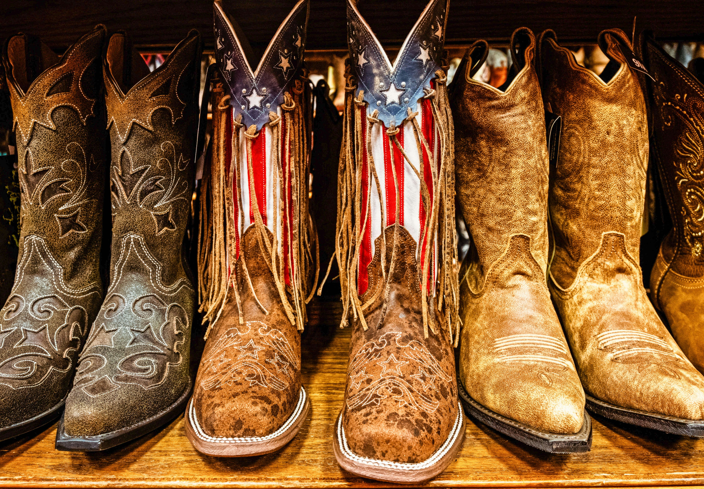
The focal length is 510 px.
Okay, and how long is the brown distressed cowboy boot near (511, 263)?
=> ~35.4 cm
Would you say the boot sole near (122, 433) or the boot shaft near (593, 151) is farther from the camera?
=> the boot shaft
